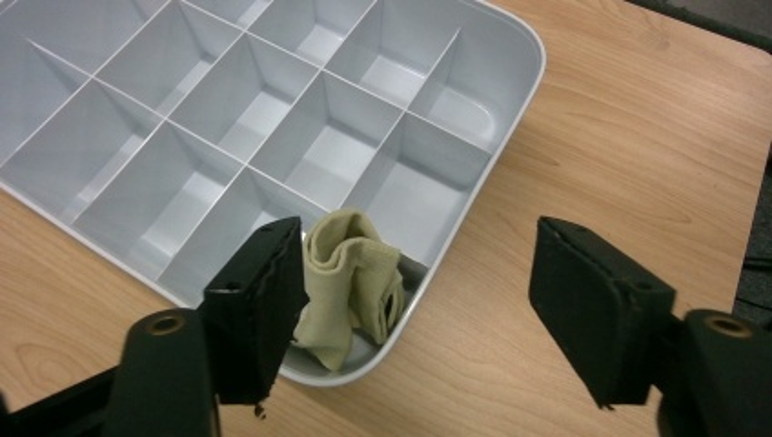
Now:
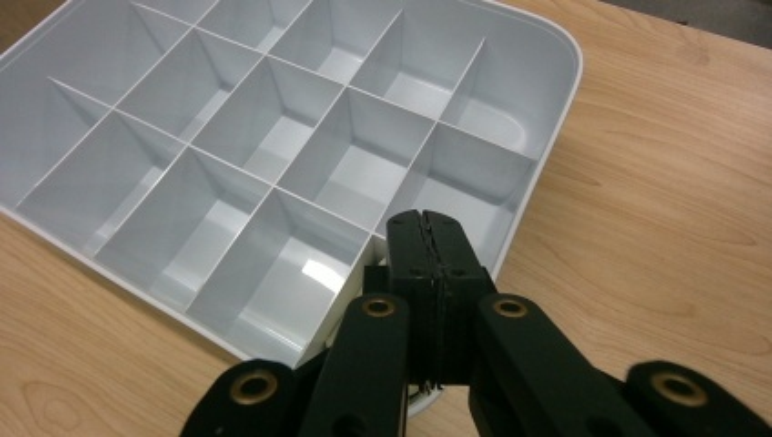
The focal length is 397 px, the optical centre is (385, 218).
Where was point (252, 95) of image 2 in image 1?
[228, 71]
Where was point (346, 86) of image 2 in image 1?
[321, 70]
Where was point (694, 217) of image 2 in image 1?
[641, 197]
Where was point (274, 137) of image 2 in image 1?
[252, 112]
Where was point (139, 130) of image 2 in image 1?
[116, 103]
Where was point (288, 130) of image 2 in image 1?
[266, 106]
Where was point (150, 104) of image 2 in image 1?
[126, 77]
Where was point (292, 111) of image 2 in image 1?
[271, 87]
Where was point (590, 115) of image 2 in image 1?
[555, 97]
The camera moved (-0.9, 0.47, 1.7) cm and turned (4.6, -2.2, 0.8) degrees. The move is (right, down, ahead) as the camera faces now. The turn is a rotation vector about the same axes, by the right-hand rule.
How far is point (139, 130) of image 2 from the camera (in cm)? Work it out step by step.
In image 1: (116, 103)
Lens distortion: small
With the camera's turn undone = (116, 103) rotated by (-4.6, 2.2, -0.8) degrees = (141, 143)
Shift in y = 143 - 130 = 13 px
Pixels from centre = 143 - 218 = -75 px
Depth = (focal length · move down - pixels from centre · move ahead) / shift = (397 · 0.47 - (-75) · 1.7) / 13 = (186.59 - (-127.5)) / 13 = 314.09 / 13 = 24.2 cm
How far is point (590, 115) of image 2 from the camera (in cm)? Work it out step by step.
In image 1: (555, 97)
Lens distortion: small
With the camera's turn undone = (555, 97) rotated by (-4.6, 2.2, -0.8) degrees = (568, 127)
Shift in x = 568 - 590 = -22 px
Pixels from centre = 568 - 385 = 183 px
Depth = (focal length · move right - pixels from centre · move ahead) / shift = (397 · (-0.9) - 183 · 1.7) / (-22) = (-357.3 - 311.1) / (-22) = -668.4 / (-22) = 30.4 cm
